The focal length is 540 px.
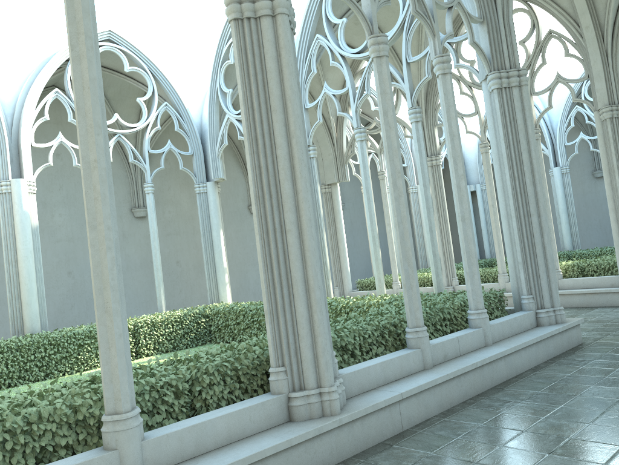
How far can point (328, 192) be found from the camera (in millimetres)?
17144

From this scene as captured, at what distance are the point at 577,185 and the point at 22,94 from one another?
21.9m

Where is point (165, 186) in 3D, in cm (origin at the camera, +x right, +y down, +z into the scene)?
(-483, -154, 1804)

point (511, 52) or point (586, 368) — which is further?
point (511, 52)

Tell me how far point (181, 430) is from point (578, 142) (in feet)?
65.0

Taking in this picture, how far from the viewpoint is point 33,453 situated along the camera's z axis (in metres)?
3.57

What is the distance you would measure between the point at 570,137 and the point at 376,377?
2240 cm

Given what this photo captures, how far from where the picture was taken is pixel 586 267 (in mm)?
12026

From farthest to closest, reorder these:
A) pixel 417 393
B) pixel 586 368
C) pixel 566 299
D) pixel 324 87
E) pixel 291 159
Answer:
1. pixel 566 299
2. pixel 324 87
3. pixel 586 368
4. pixel 417 393
5. pixel 291 159

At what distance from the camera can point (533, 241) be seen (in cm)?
769

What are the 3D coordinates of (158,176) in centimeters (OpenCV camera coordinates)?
(-504, -187, 1791)

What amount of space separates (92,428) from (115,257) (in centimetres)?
125

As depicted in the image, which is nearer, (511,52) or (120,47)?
(511,52)

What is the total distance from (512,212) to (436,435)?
4.06 metres

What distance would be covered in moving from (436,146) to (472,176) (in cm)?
944

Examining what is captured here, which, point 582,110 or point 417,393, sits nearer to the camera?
point 417,393

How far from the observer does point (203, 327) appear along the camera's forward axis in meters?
12.4

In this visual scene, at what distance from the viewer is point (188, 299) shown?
18084 mm

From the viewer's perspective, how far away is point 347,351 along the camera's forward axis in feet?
18.4

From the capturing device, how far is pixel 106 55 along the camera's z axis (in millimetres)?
13939

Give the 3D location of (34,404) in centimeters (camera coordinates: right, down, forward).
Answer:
(-214, 133, 416)

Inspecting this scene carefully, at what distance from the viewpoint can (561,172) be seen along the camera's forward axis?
20.0 metres

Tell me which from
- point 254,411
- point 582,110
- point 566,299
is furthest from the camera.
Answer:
point 582,110
